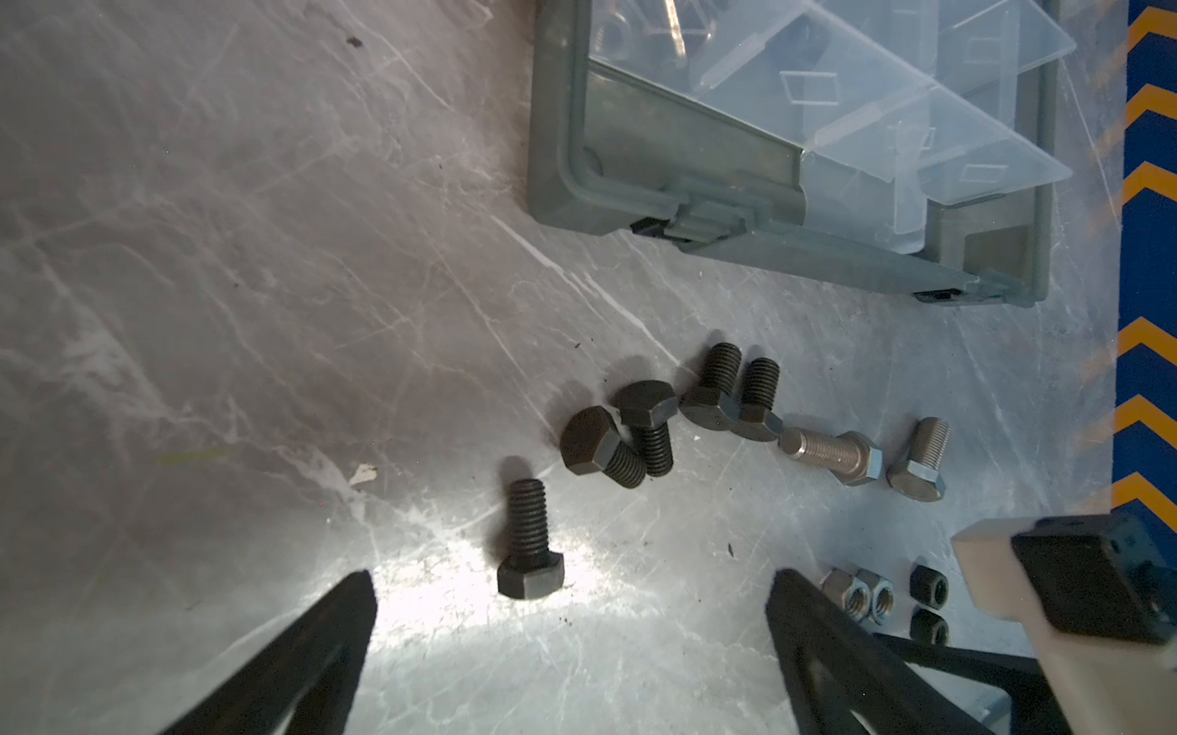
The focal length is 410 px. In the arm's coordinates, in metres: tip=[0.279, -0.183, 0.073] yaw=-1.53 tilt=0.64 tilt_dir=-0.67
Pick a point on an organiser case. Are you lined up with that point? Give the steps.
Organiser case: pixel (559, 127)
Going straight down, the gripper lands at: (495, 511)
Error right in the picture: about 0.003 m
Error up in the picture: about 0.109 m
Picture right, in the arm's axes = (cos(yaw), sin(yaw)) = (cos(-1.53), sin(-1.53)) = (0.041, -0.999)
Picture up, in the arm's axes = (-sin(yaw), cos(yaw)) = (0.999, 0.041)
Move = error right * picture right + error up * picture up = 0.003 * (0.041, -0.999) + 0.109 * (0.999, 0.041) = (0.109, 0.001) m
Goal = tip + move = (0.279, -0.183) + (0.109, 0.001) = (0.388, -0.182) m
Distance to move = sqrt(0.109^2 + 0.001^2) = 0.109 m
Lined up (within 0.02 m)? 0.109 >= 0.02, so no
